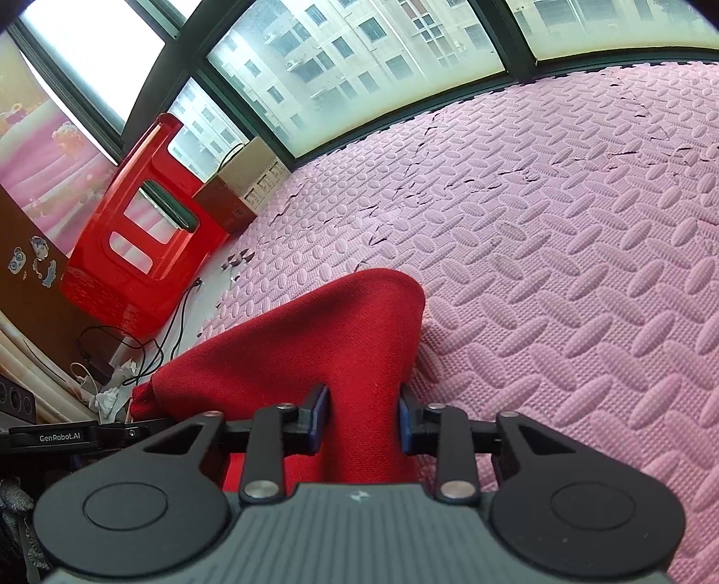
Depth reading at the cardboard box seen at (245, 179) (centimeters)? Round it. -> 67 cm.
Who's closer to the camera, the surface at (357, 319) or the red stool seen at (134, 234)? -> The surface at (357, 319).
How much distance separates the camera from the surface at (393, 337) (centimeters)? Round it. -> 14 cm.
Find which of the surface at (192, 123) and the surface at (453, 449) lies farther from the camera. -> The surface at (192, 123).
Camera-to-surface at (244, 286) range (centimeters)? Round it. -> 46 cm.
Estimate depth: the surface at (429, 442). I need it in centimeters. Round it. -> 9 cm.
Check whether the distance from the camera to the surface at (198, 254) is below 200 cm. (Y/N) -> Y.
